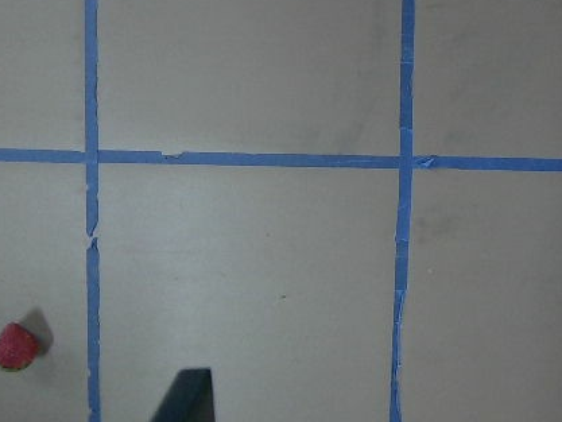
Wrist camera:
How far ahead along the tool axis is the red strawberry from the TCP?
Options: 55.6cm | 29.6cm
29.6cm
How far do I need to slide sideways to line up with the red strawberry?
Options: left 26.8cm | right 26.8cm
left 26.8cm
